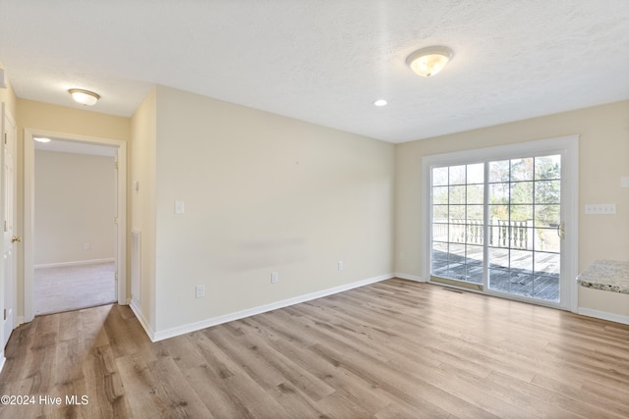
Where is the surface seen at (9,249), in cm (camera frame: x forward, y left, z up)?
(283, 295, -39)

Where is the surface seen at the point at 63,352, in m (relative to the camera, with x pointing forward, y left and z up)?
(2.55, 2.19, -1.25)

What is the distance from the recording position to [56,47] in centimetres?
220

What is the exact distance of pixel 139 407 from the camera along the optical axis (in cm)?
187

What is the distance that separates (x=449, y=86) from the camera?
9.46ft

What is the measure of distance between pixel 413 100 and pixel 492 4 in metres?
1.55

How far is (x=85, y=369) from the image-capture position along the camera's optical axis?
2.30 m

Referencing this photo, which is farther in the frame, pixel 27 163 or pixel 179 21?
pixel 27 163

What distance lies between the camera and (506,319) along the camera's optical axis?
3.36 meters

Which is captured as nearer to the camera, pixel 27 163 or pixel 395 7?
pixel 395 7

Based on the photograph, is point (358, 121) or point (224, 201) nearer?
point (224, 201)

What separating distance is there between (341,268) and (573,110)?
11.9ft

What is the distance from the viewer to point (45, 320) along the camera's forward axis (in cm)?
328

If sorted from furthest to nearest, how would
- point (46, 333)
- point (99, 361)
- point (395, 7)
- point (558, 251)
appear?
point (558, 251) > point (46, 333) > point (99, 361) > point (395, 7)

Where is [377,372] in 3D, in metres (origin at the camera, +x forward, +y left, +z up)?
(2.28, -0.49, -1.27)

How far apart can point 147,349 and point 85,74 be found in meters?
2.55

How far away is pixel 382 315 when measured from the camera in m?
3.49

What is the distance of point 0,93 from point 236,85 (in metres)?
1.85

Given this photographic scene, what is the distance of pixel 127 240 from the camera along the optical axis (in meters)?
3.85

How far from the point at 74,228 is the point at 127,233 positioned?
147 inches

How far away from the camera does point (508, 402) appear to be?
1917 millimetres

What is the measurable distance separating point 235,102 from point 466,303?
389cm

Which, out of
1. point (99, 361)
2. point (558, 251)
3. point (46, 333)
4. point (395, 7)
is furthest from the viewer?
point (558, 251)
